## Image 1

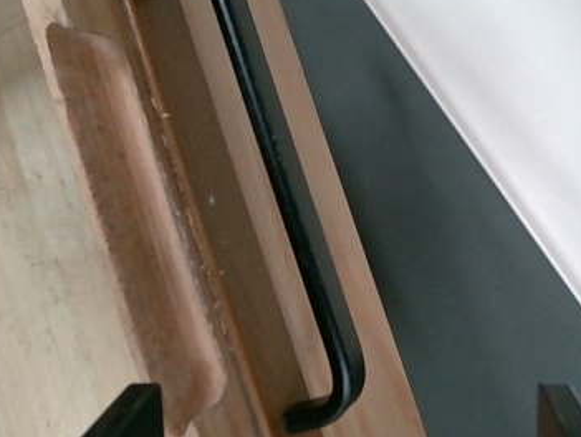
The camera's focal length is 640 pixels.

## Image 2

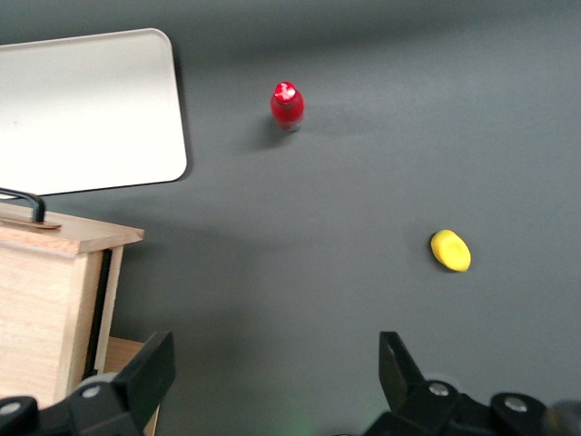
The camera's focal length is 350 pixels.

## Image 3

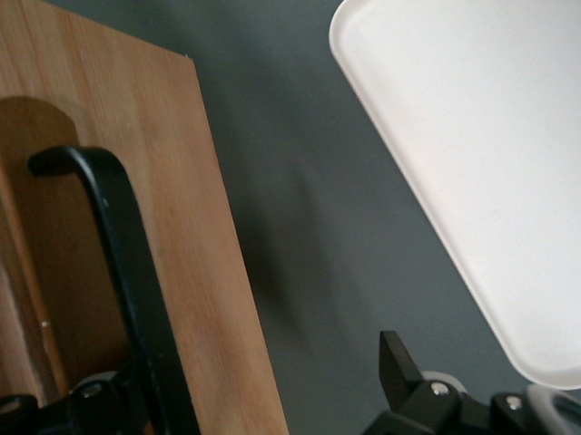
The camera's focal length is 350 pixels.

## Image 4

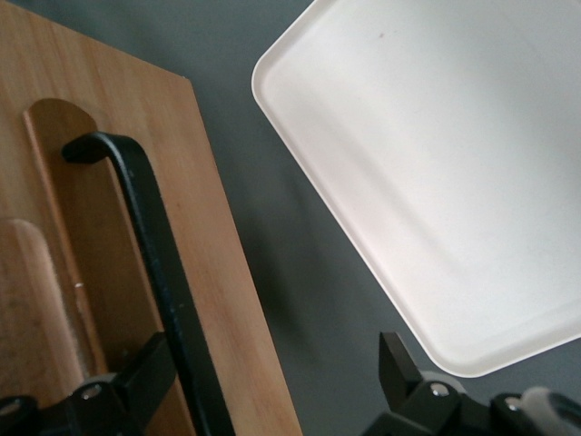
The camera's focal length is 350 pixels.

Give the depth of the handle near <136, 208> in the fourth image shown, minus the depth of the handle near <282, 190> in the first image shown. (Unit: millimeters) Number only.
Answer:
-81
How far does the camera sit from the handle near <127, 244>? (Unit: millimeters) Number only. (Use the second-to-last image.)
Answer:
106
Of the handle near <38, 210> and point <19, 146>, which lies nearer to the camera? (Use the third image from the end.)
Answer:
handle near <38, 210>
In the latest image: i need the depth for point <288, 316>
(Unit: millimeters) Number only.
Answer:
407
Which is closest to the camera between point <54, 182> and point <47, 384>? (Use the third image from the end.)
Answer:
point <47, 384>
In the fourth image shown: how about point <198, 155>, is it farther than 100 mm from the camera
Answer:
yes
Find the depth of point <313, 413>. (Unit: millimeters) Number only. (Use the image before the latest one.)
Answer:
412
